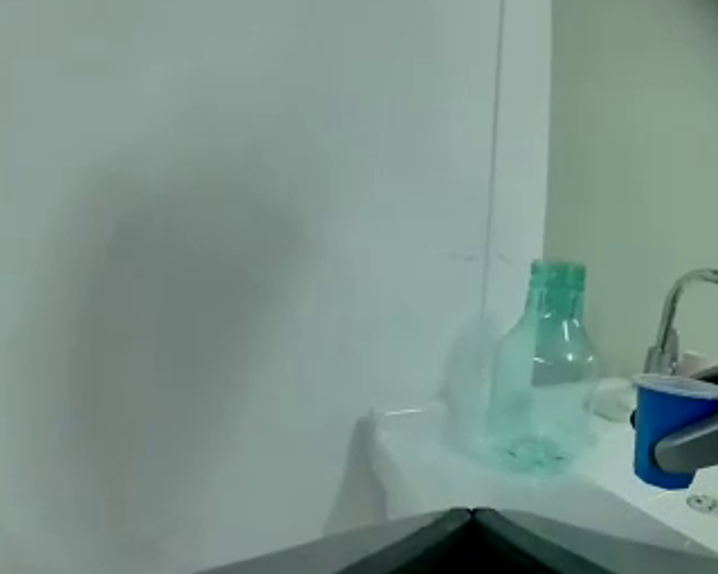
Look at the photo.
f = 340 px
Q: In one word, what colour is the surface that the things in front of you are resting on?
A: White
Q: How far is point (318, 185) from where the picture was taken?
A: 41.8 cm
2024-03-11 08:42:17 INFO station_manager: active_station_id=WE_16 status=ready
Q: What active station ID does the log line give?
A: The active station ID is WE_16.
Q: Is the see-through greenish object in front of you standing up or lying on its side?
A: Standing upright
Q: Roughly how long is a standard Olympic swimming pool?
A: 50 metres
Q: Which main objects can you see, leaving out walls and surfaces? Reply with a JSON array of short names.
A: ["bottle", "cup", "faucet"]
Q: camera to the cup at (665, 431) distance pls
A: 14.6 cm
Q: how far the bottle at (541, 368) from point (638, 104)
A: 89.8 cm
